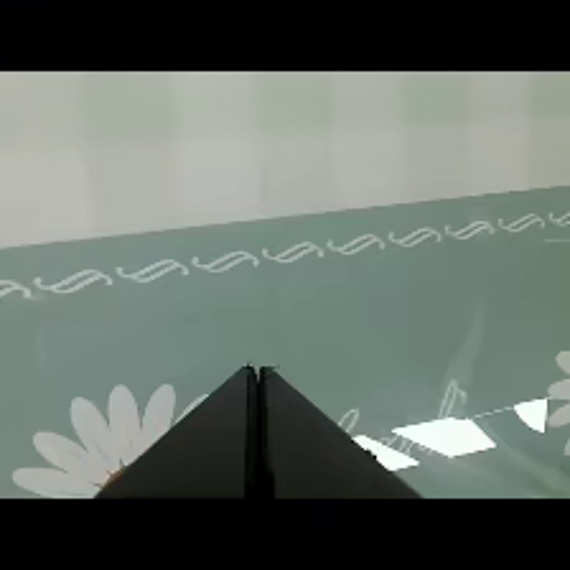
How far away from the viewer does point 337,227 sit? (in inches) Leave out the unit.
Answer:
12.1
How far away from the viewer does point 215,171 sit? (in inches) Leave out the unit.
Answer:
11.1
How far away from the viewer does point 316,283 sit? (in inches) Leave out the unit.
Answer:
12.2
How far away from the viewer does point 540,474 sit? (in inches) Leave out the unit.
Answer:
15.3
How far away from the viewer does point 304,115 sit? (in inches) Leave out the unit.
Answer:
11.4
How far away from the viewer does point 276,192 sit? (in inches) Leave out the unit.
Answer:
11.5
